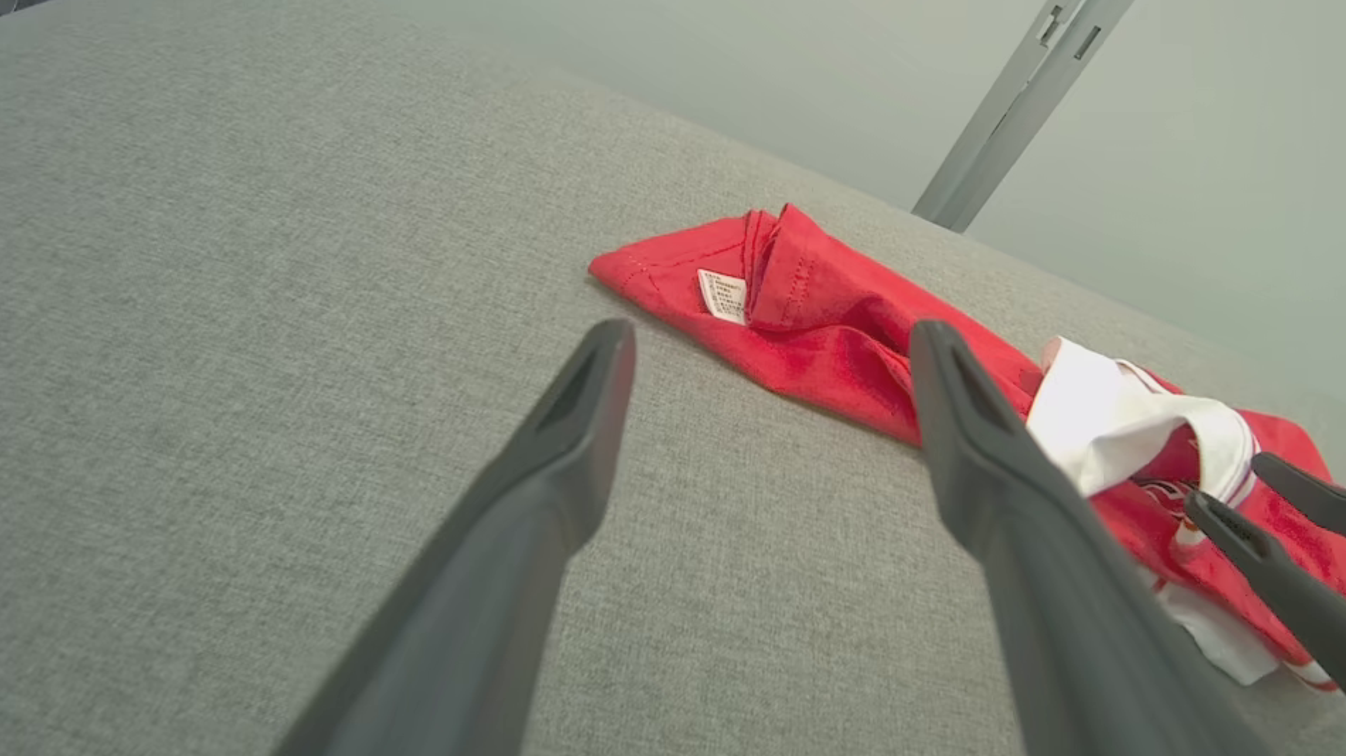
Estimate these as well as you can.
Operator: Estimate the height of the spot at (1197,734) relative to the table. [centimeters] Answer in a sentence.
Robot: Measured up from the table, the spot at (1197,734) is at 15cm.
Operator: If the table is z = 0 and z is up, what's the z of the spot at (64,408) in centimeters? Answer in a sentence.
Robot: Relative to the table, the height of the spot at (64,408) is 0cm.
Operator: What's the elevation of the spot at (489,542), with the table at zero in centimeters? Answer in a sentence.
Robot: The spot at (489,542) is 12cm above the table.
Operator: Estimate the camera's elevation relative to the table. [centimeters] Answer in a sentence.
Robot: The lens's height over the table is 19cm.
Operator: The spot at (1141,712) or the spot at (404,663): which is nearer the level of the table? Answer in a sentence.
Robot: The one that's lower is the spot at (404,663).
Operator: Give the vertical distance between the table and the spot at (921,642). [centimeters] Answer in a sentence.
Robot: The spot at (921,642) is 0cm above the table.
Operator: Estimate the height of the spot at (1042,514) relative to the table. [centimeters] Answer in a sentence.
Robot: Measured up from the table, the spot at (1042,514) is at 15cm.
